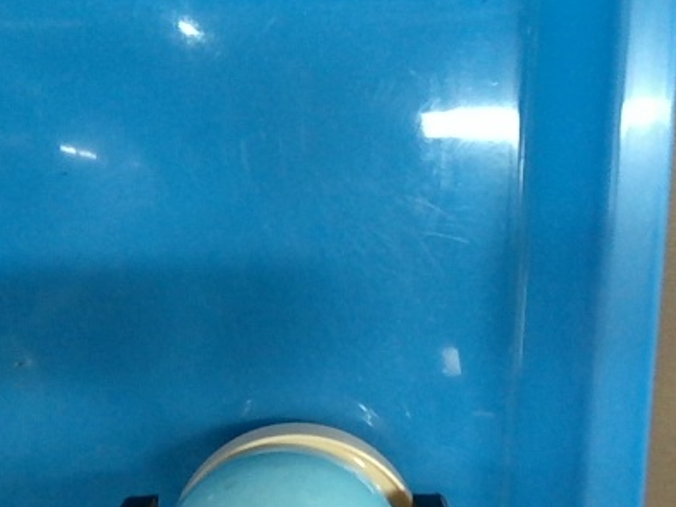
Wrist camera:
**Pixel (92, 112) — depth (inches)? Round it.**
7 in

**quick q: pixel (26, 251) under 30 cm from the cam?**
Yes

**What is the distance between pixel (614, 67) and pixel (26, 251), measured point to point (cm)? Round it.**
15 cm

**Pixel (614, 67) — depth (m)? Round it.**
0.14 m

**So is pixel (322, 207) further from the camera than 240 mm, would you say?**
No

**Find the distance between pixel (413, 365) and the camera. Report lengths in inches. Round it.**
7 in

